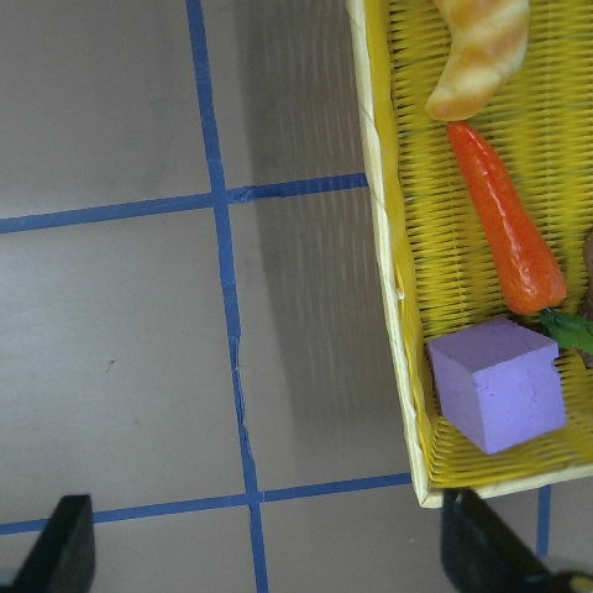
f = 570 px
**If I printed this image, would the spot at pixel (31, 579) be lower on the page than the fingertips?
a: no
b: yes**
b

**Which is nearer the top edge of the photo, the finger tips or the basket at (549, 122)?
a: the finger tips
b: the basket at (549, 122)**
b

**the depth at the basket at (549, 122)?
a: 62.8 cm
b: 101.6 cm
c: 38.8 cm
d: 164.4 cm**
c

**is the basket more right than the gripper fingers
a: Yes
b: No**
a

